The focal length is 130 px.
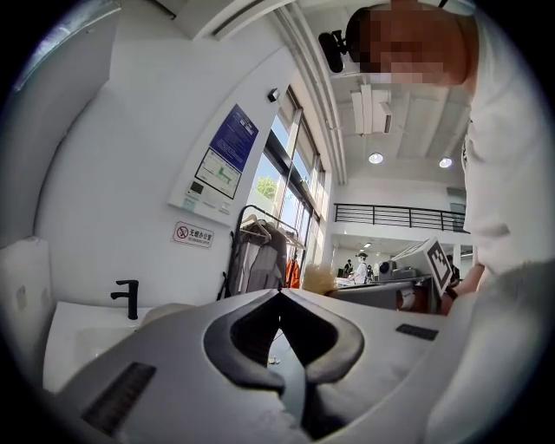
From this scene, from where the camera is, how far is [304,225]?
3270 millimetres

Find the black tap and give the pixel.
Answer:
(131, 297)

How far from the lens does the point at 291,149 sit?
7.396ft

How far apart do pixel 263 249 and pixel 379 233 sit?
198.74 inches

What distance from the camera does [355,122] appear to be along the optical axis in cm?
316.2

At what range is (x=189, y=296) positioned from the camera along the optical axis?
0.637 meters

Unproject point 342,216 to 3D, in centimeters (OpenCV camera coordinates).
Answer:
(263.0, -24.3, 508.3)

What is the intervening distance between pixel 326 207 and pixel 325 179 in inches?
48.86

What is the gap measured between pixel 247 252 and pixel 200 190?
643 mm

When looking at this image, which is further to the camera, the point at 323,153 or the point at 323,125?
the point at 323,153

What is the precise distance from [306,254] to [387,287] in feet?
11.429

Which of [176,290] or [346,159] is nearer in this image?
[176,290]

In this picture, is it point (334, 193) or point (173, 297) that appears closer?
point (173, 297)

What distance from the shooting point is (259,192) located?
1727 mm

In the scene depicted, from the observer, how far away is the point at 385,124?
7.926 ft

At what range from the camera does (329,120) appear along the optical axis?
9.956ft

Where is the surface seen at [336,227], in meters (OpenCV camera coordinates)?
(2.267, 0.217, 4.977)

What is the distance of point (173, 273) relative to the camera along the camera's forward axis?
1.879 feet
